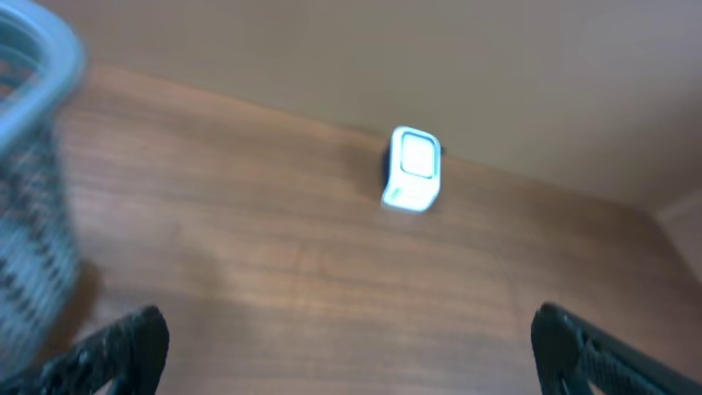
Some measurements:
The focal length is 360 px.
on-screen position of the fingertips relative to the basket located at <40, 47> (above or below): Below
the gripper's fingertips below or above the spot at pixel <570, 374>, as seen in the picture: Above
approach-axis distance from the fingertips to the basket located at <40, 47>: 16.5 cm
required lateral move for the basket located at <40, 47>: Left
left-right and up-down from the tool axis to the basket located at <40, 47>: Left: 19.3 cm / up: 6.0 cm
